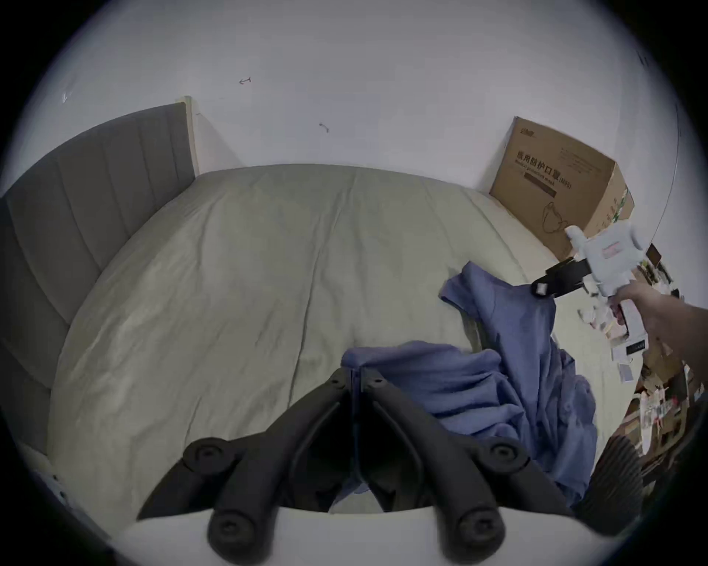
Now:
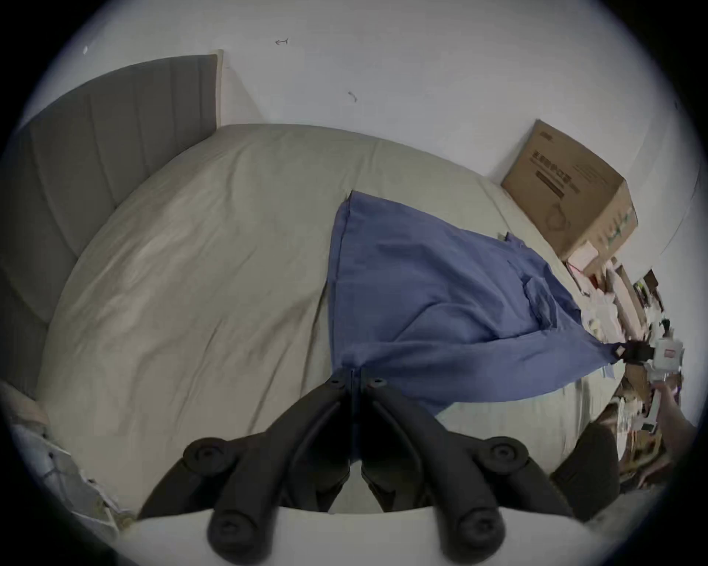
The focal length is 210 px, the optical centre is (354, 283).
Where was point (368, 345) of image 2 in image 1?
hidden
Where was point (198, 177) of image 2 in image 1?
[173, 238]
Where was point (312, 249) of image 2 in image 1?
[283, 316]
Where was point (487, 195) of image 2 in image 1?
[476, 209]
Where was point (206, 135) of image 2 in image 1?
[184, 187]
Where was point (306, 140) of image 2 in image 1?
[281, 182]
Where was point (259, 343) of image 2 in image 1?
[236, 427]
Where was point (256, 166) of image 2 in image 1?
[228, 219]
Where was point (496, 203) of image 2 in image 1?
[487, 215]
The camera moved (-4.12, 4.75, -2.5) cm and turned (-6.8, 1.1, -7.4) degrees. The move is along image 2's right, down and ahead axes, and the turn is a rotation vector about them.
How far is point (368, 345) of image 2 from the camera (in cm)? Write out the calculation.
Match in image 1: hidden, so can't triangulate
Depth by eye ≈ 20.1 cm
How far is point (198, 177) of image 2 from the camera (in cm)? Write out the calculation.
Match in image 1: (173, 238)
Lens distortion: too large to triangulate
Depth by eye ≈ 35.0 cm
